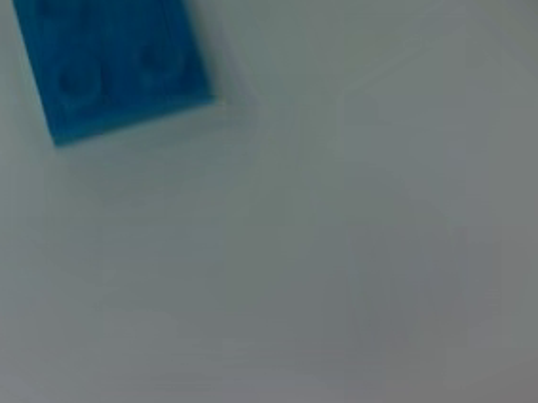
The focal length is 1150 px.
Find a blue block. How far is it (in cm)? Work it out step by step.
Position in the image: (111, 46)
Edge pixels: (31, 64), (188, 19)
Span in pixels = √((188 - 31)² + (64 - 19)²) = 163 px
True span ≈ 3.1 cm
Distance from the camera = focal length · true span / span in pixels = 1150 · 3.1 / 163 = 21.9 cm
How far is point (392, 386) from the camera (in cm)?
20.4
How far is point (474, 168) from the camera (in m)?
0.214
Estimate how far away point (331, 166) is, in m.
0.216
